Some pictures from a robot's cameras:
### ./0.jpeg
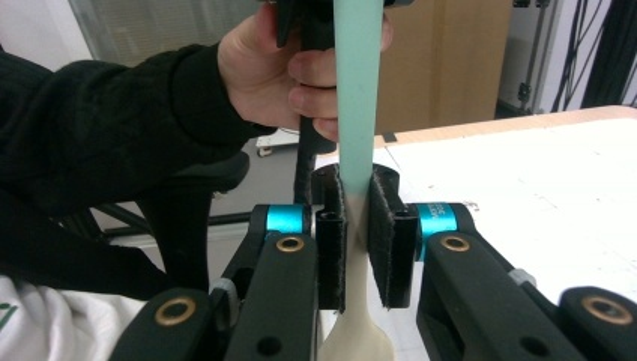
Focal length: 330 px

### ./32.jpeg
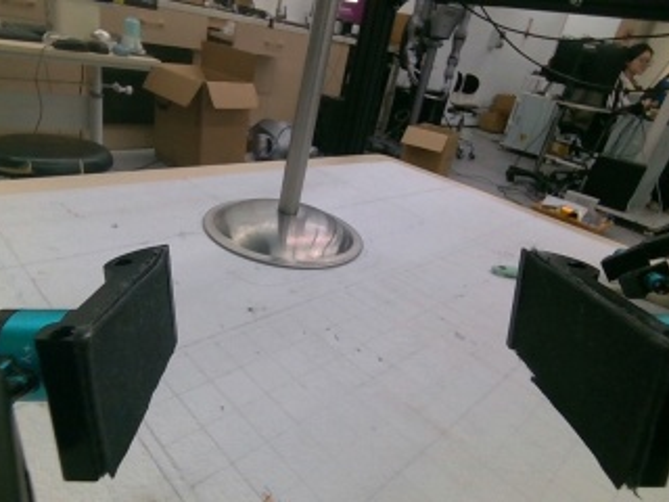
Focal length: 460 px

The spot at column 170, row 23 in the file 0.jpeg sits 231.9 centimetres from the camera.
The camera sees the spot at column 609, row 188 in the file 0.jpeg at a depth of 34.9 centimetres.
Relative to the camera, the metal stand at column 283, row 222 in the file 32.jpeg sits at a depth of 41.4 centimetres.
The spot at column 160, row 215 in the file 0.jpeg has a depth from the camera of 43.1 centimetres.
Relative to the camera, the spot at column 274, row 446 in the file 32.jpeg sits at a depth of 20.6 centimetres.
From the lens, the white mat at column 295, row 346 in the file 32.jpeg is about 27.6 centimetres away.
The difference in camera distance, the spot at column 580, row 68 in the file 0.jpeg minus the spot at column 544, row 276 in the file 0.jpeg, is 83.0 centimetres.
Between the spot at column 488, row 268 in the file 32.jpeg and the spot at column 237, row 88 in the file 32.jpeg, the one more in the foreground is the spot at column 488, row 268 in the file 32.jpeg.
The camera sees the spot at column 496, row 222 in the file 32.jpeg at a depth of 58.4 centimetres.
